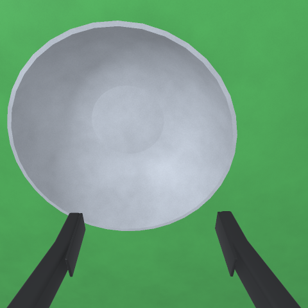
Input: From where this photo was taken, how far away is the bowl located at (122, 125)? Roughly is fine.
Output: 24 centimeters
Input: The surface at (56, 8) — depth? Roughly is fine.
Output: 20 centimeters
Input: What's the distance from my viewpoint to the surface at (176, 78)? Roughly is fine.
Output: 21 centimeters
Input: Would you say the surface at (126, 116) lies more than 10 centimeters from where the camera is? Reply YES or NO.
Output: YES
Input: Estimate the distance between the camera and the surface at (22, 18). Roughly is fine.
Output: 20 centimeters
